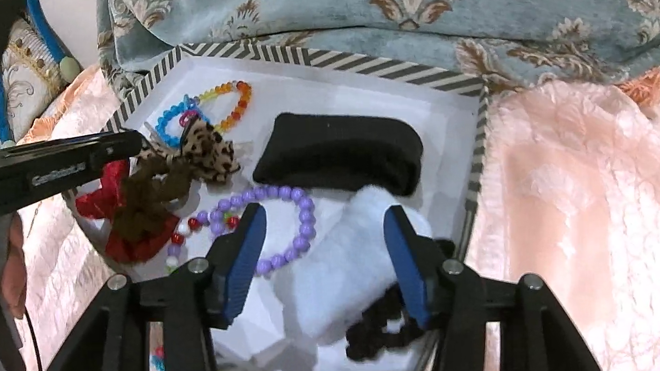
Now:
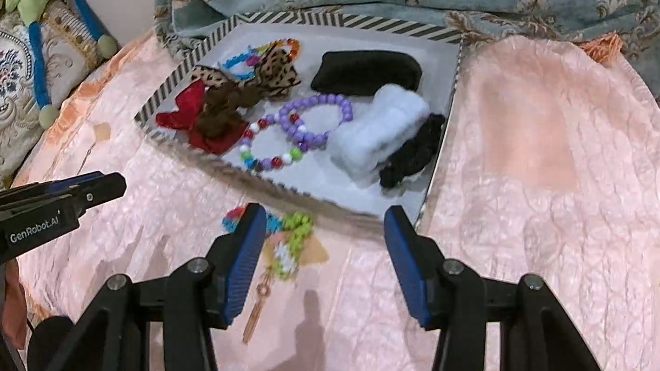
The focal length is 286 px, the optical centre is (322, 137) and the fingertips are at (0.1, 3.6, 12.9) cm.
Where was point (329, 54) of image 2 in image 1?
[283, 118]
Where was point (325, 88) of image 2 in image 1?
[275, 179]
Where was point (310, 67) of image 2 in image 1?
[263, 130]
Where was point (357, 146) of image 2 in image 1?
[316, 309]
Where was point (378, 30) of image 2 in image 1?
[359, 73]
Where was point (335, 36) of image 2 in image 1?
[298, 80]
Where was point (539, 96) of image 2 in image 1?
[580, 174]
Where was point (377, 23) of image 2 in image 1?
[357, 63]
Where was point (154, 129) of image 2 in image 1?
[78, 216]
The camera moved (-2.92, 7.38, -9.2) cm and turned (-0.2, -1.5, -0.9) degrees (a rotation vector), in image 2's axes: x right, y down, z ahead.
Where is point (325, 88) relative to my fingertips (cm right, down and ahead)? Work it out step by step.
In image 1: (275, 179)
Lens distortion: small
Without the rotation = (275, 179) rotated by (0.2, 1.5, 0.9) degrees = (282, 177)
Shift in y = 177 - 88 = 89 px
Pixels from centre = 177 - 137 = 40 px
Depth = (focal length * move down - pixels from centre * move ahead) / shift = (286 * 7.38 - 40 * (-9.2)) / 89 = (2110.68 - (-368)) / 89 = 2478.68 / 89 = 27.9 cm
Right of the camera = (x - centre x) * depth / focal length = (325 - 322) * 27.9 / 286 = 0.3 cm
Down from the camera = (y - centre y) * depth / focal length = (88 - 137) * 27.9 / 286 = -4.8 cm
Offset = (right, down, depth) - fingertips = (0.3, -4.8, 27.9) - (0.1, 3.6, 12.9) = (0.2, -8.4, 15.0) cm
If I closed now, would that point be between the fingertips? no
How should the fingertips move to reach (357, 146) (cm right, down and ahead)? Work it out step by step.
In image 1: (316, 309)
Lens distortion: too large to triangulate
Depth: about 20.3 cm
Right of the camera = (x - centre x) * depth / focal length = (357 - 322) * 20.3 / 286 = 2.5 cm
Down from the camera = (y - centre y) * depth / focal length = (146 - 137) * 20.3 / 286 = 0.6 cm
Offset = (right, down, depth) - fingertips = (2.5, 0.6, 20.3) - (0.1, 3.6, 12.9) = (2.4, -3.0, 7.4) cm
If I closed now, would that point be between the fingertips? no
